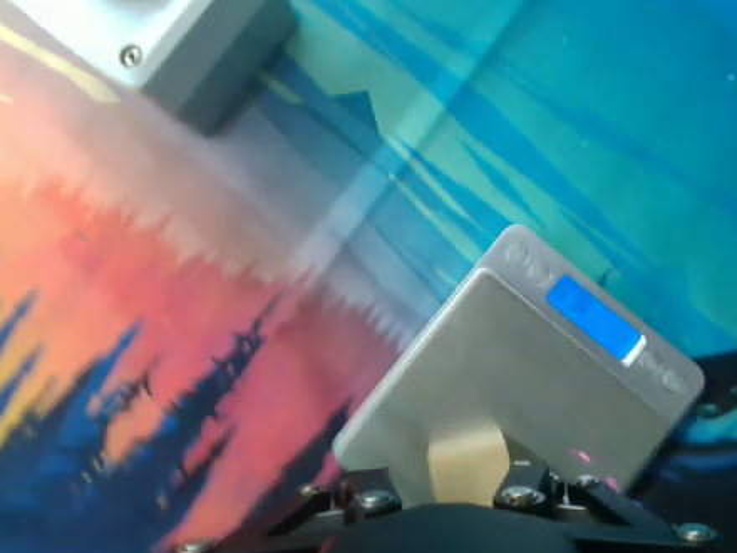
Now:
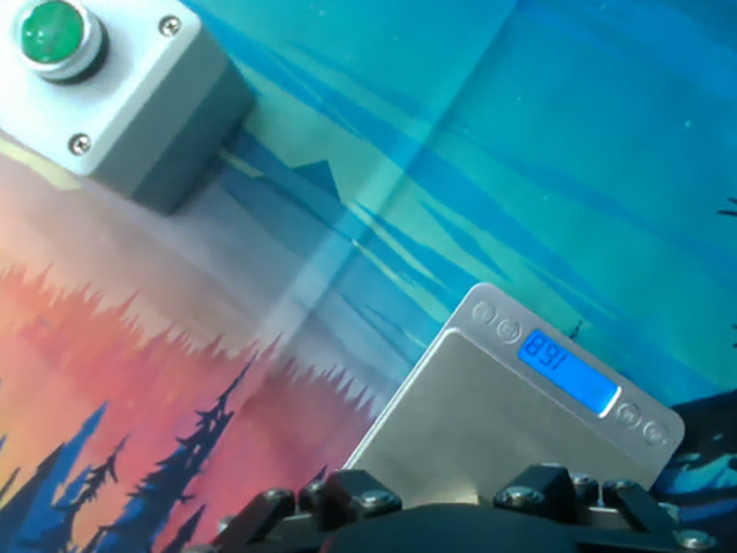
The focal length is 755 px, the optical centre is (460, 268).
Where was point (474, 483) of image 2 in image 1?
[499, 424]
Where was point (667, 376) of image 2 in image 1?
[689, 327]
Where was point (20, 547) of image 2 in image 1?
[57, 453]
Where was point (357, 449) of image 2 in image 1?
[383, 383]
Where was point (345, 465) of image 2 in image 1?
[369, 397]
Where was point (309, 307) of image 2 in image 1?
[343, 238]
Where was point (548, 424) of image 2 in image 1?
[572, 367]
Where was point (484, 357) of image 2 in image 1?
[515, 298]
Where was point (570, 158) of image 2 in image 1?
[611, 105]
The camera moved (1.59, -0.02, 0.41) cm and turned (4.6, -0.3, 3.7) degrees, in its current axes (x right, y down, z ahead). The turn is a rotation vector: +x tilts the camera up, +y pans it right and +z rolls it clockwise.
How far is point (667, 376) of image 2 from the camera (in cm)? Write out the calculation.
Match in image 1: (689, 327)
Lens distortion: small
Corrected for the turn = (689, 327) rotated by (-4.6, 0.3, -3.7) degrees = (701, 373)
Parallax in x = 701 - 667 = 34 px
Pixels from centre = 701 - 460 = 241 px
Depth = (focal length * move right - pixels from centre * move ahead) / parallax = (755 * 1.59 - 241 * 0.41) / 34 = (1200.45 - 98.81) / 34 = 1101.64 / 34 = 32.4 cm
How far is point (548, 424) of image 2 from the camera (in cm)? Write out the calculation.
Match in image 1: (572, 367)
Lens distortion: small
Corrected for the turn = (572, 367) rotated by (-4.6, 0.3, -3.7) degrees = (586, 422)
Parallax in x = 586 - 548 = 38 px
Pixels from centre = 586 - 460 = 126 px
Depth = (focal length * move right - pixels from centre * move ahead) / parallax = (755 * 1.59 - 126 * 0.41) / 38 = (1200.45 - 51.66) / 38 = 1148.79 / 38 = 30.2 cm
